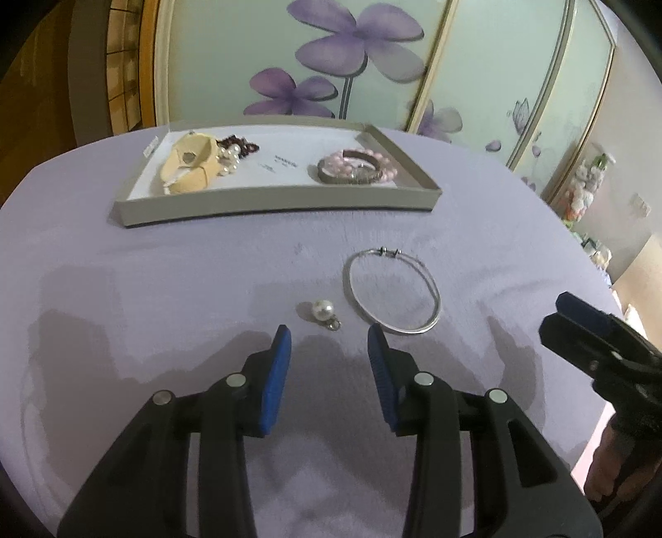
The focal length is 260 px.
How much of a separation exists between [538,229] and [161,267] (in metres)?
0.499

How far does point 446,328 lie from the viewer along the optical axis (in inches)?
6.16

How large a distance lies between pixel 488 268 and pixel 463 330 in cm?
9.0

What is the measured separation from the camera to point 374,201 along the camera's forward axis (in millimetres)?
215

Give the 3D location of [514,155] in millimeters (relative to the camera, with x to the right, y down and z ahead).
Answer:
(1034, -642, 1044)

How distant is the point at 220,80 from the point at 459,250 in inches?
27.82

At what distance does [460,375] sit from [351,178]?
19.7 cm

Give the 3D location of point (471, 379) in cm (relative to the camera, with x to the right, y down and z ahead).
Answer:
(9.1, 7.0, 13.4)

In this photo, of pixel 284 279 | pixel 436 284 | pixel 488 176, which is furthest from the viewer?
pixel 488 176

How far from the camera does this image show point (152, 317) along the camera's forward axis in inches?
4.70

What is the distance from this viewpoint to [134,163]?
21.8cm

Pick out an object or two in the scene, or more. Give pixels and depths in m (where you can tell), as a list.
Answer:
- pearl pendant (321,311): 0.141 m
- purple tablecloth (166,269): 0.142 m
- silver bangle (391,290)

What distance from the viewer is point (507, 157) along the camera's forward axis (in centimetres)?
105.4

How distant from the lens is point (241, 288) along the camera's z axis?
0.479 feet

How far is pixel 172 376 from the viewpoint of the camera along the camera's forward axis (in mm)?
103

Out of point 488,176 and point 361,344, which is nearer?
point 361,344

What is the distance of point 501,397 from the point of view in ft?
0.203

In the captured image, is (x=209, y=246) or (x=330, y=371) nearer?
(x=330, y=371)
